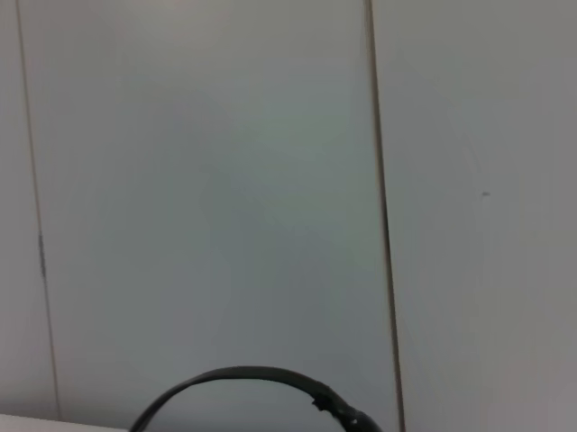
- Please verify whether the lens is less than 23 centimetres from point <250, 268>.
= No
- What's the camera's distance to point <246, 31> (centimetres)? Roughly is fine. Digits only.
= 48
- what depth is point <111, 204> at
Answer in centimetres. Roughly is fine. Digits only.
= 56
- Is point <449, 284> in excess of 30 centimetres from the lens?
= Yes
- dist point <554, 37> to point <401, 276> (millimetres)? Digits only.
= 206
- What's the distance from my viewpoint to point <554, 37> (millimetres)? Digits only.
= 383
